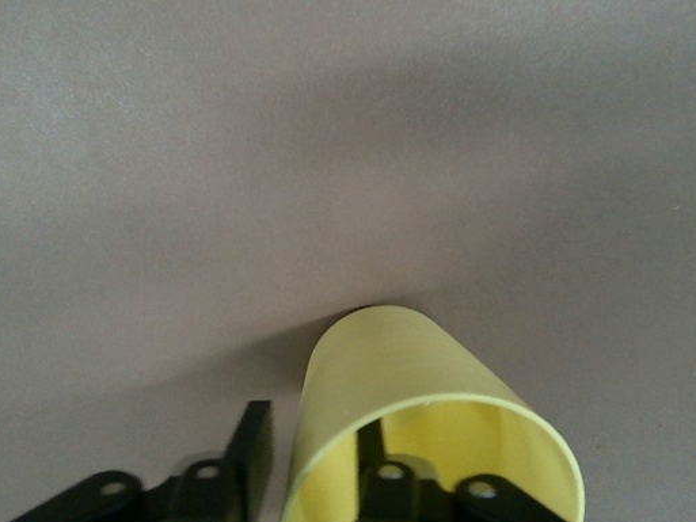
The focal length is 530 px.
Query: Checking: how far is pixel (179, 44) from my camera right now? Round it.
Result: 16 cm
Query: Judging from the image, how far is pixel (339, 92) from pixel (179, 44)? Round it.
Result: 5 cm
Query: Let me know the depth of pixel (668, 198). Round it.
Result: 19 cm
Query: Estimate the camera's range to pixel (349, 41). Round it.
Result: 17 cm
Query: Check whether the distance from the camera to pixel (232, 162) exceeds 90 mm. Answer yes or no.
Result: yes
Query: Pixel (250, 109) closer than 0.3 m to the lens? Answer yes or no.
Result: yes
